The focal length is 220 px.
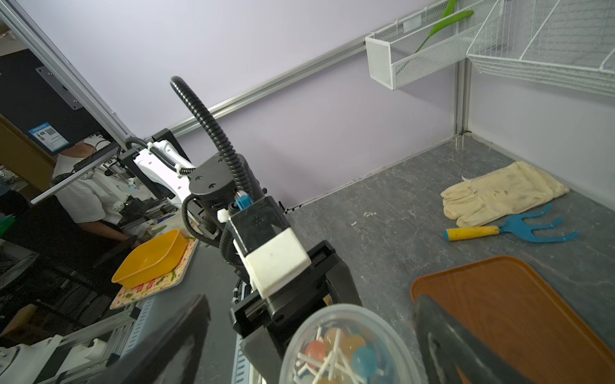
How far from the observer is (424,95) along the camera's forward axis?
707 millimetres

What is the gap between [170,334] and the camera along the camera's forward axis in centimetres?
7.1

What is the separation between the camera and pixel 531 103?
53.2 cm

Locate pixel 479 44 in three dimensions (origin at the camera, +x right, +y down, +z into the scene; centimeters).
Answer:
(36.8, -28.6, 46.5)

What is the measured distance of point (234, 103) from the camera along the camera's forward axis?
0.621 metres

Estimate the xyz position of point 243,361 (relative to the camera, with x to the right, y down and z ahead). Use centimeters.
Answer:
(-14.5, 36.1, 47.6)

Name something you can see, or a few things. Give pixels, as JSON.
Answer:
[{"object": "translucent lid", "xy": [346, 346]}]

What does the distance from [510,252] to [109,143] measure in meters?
1.193

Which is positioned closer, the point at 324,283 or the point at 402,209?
the point at 324,283

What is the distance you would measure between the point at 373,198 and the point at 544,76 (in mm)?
432

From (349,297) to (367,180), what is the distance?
61.2cm

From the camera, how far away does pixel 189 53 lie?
0.564m

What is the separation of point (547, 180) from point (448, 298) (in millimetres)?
368

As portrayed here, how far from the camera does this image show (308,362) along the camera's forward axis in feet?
0.349

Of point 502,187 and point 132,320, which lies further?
point 132,320

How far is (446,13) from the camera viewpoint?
57.2cm

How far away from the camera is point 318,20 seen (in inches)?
22.45

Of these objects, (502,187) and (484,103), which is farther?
(484,103)
